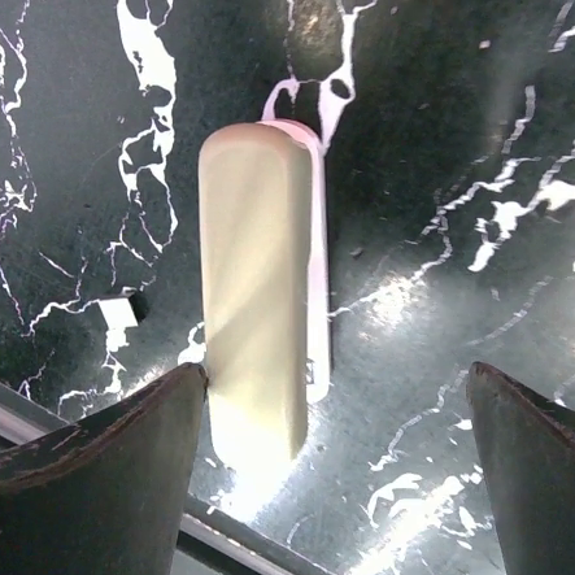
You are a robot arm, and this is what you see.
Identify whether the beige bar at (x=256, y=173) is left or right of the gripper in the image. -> Left
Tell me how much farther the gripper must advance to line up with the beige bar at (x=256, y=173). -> ~3.3 cm
